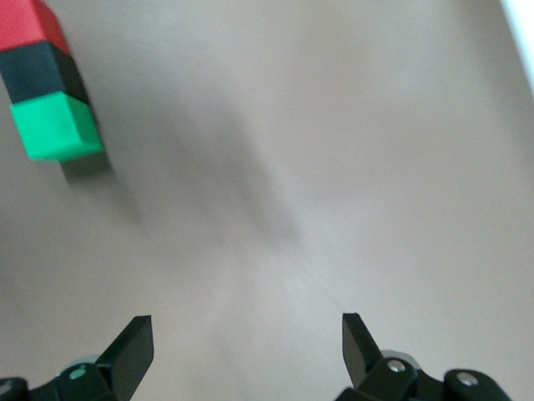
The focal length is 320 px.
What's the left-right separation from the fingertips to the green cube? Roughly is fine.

Looks like 5 inches left.

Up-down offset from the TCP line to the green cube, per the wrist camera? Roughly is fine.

A correction of 4 inches up.

